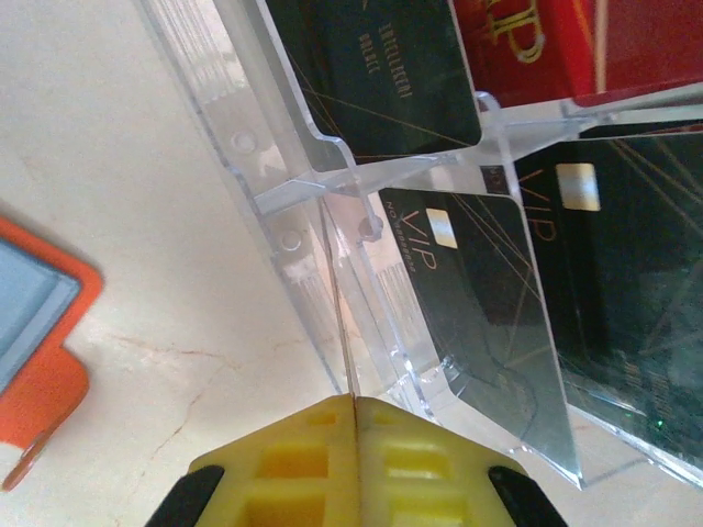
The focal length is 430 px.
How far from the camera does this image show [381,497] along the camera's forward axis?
0.06 metres

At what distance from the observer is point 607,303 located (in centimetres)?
10.3

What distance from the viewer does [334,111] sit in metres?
0.11

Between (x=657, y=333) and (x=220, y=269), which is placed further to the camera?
(x=220, y=269)

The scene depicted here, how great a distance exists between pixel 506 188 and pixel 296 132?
7.8cm

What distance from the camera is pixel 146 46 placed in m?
0.12

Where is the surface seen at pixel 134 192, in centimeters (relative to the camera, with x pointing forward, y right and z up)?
(13.5, -6.8, 2.2)

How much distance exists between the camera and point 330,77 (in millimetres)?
101

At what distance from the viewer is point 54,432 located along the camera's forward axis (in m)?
0.15

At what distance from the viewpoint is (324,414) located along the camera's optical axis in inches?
3.25

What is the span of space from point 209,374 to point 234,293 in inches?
1.34

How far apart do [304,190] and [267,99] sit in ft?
0.10

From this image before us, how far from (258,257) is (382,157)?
0.216 feet

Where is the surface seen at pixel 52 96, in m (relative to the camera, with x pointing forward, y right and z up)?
(0.122, -0.085, 0.048)

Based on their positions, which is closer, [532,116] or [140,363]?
[532,116]

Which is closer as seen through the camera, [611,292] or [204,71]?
[611,292]

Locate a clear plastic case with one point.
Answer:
(296, 165)

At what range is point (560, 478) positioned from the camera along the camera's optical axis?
0.23 m
